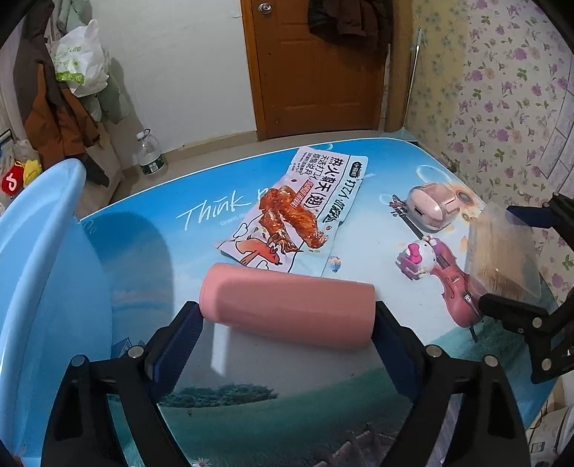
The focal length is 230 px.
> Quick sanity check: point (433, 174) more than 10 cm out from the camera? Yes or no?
yes
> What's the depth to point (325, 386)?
10.1 cm
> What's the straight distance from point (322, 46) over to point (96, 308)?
156.7 cm
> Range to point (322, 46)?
104.9 cm
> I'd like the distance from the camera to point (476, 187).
89.5 cm
